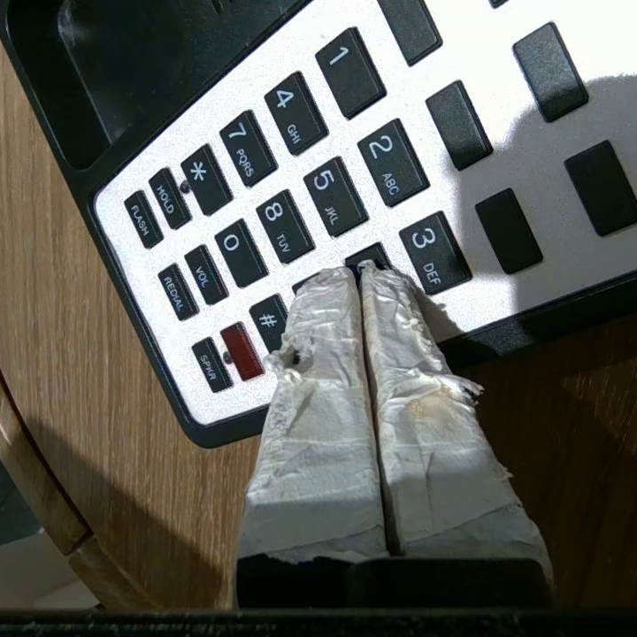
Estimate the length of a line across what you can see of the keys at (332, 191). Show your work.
True size ≈ 1.6 cm
Edge pixels: (320, 166), (350, 229)
Size in pixels = √((350 − 320)² + (229 − 166)²) = 70 px
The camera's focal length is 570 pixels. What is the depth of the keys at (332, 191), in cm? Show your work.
Distance from the camera = focal length × true size / size in pixels = 570 × 1.6 / 70 = 13.0 cm
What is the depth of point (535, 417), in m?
0.15
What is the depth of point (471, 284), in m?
0.12
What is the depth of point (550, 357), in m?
0.14
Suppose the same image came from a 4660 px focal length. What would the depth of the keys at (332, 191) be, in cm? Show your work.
Distance from the camera = focal length × true size / size in pixels = 4660 × 1.6 / 70 = 106.5 cm
